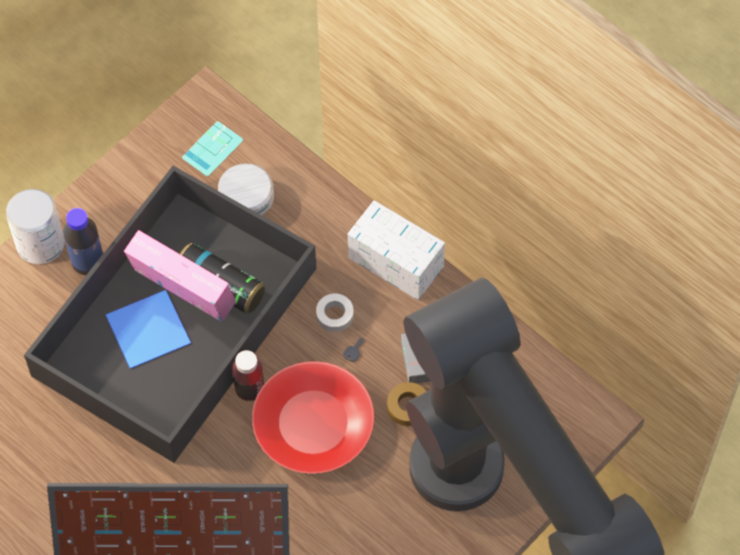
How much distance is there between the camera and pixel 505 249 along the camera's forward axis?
3.817 meters

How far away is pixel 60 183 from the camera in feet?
14.561

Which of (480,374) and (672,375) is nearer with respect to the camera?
(480,374)

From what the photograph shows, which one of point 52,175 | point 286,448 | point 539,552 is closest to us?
point 286,448

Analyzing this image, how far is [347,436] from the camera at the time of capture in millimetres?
3173

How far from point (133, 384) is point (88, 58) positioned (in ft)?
4.974

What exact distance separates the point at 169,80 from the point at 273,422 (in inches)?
60.35

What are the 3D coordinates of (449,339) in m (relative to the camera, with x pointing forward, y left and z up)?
(2.725, -0.100, -0.079)

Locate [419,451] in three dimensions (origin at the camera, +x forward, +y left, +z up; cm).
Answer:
(313.0, -7.2, -25.2)

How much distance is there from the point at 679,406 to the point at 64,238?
3.689 ft

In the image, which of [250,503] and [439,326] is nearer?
[439,326]

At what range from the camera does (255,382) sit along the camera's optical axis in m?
3.157

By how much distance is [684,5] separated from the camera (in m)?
4.634

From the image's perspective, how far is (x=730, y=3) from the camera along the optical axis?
4.636 m

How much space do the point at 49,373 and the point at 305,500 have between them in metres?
0.418

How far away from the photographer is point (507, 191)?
3.646 meters

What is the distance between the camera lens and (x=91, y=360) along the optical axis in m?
3.235
